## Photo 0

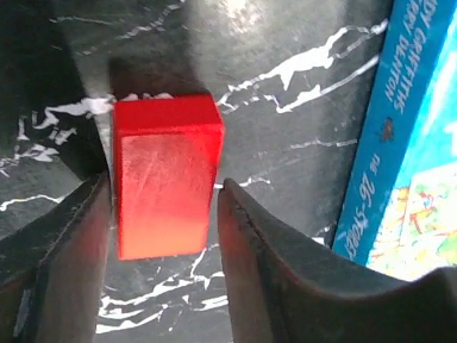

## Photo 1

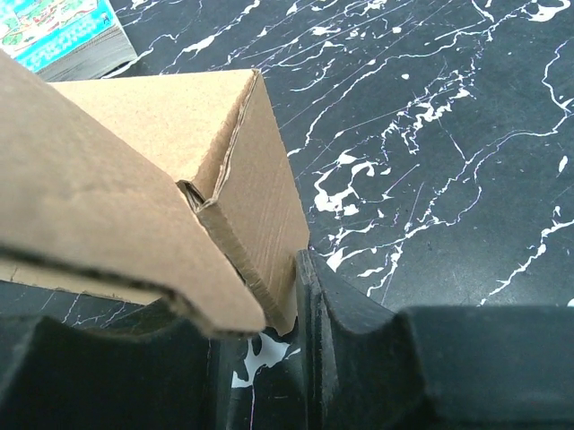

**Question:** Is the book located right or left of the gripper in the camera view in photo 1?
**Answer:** left

